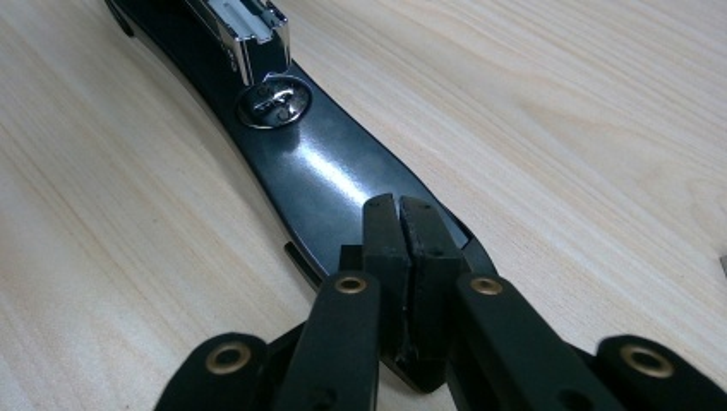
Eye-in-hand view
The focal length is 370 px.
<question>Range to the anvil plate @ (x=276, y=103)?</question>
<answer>Approx. 136 mm.</answer>
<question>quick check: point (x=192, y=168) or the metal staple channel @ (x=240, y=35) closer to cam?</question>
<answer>The metal staple channel @ (x=240, y=35).</answer>
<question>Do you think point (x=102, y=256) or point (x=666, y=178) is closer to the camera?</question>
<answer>Point (x=102, y=256).</answer>
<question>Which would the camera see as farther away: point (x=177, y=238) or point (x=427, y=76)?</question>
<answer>Point (x=427, y=76).</answer>
